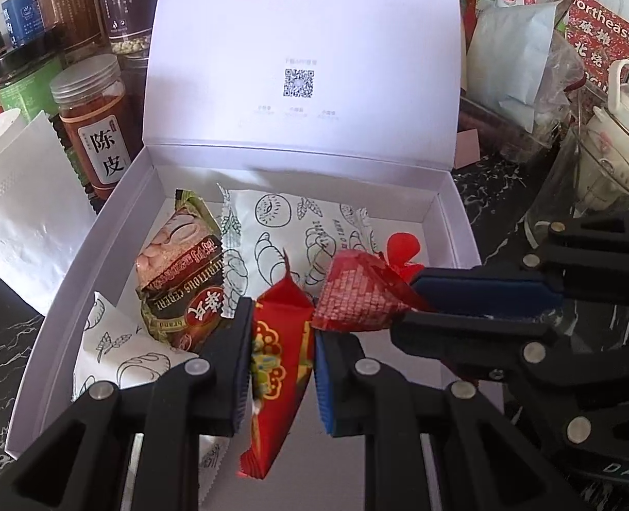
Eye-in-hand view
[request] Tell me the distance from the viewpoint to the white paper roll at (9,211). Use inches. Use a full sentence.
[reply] The white paper roll at (9,211) sits 4.0 inches from the camera.
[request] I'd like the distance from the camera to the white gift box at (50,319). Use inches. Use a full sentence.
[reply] Relative to the camera, the white gift box at (50,319) sits at a depth of 4.6 inches.
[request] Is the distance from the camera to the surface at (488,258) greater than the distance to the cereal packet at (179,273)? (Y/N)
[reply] Y
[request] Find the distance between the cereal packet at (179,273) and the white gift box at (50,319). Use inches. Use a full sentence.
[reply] A straight line from the cereal packet at (179,273) to the white gift box at (50,319) would be 3.1 inches long.
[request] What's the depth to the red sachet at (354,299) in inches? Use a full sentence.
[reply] Seen from the camera, the red sachet at (354,299) lies at a depth of 4.1 inches.
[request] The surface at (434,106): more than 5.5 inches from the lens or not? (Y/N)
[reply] Y
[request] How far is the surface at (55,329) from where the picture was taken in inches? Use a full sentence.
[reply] From where the picture was taken, the surface at (55,329) is about 4.7 inches away.
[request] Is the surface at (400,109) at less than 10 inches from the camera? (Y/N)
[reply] Y
